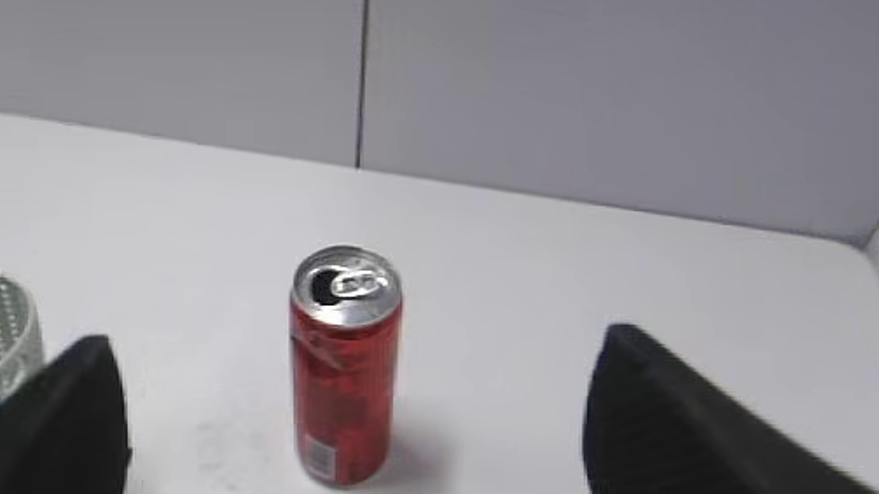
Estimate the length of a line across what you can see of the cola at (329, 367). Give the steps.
Real size ≈ 5.1 cm
Edges: (292, 367), (395, 367)
Apparent size = 395 − 292 = 103 px
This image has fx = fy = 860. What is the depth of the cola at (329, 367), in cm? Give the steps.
Depth = focal length × real size / apparent size = 860 × 5.1 / 103 = 42.6 cm
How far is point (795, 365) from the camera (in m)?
0.549
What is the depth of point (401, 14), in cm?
59.0
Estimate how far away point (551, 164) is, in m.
0.647
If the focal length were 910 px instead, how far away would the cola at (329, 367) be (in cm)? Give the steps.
Depth = focal length × real size / apparent size = 910 × 5.1 / 103 = 45.1 cm
